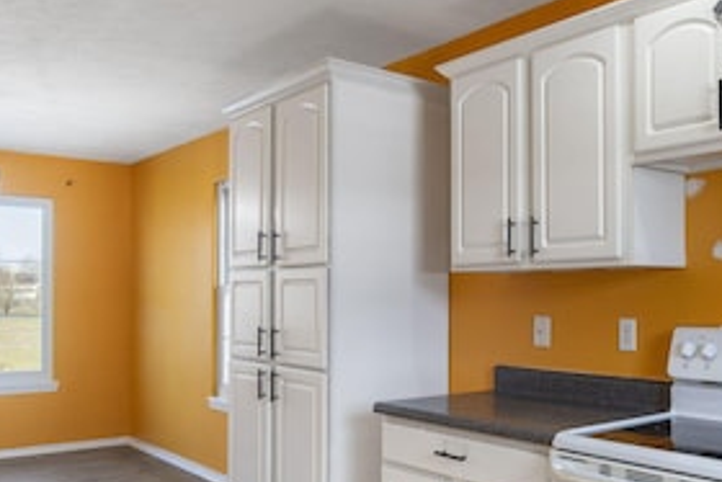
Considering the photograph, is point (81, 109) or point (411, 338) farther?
point (81, 109)

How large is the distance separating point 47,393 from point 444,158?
4664 millimetres

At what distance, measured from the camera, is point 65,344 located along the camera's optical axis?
693cm

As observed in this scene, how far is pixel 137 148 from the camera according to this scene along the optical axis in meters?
6.61

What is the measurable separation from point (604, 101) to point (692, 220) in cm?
50

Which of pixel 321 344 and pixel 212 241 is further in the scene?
pixel 212 241

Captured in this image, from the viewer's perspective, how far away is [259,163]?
12.8 feet

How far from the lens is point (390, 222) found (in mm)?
3456

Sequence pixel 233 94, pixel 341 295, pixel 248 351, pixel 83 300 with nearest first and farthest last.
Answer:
pixel 341 295 → pixel 248 351 → pixel 233 94 → pixel 83 300

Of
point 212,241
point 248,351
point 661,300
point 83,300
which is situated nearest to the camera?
point 661,300

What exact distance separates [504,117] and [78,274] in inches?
204

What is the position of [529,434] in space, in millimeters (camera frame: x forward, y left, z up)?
(2246, -511, -584)

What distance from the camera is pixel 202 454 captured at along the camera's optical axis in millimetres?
5838

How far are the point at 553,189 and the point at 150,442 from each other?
513 centimetres

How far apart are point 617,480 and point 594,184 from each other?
3.30 ft

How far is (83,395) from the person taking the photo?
22.9ft

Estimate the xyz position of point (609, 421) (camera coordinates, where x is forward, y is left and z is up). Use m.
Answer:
(2.36, -0.80, -0.58)

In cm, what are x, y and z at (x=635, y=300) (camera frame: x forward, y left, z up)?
(269, -100, -21)

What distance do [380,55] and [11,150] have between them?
399 centimetres

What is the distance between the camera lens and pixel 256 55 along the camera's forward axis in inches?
160

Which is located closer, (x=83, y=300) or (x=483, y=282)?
(x=483, y=282)

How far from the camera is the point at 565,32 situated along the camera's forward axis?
2603 millimetres

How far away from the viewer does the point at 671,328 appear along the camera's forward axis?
254 cm
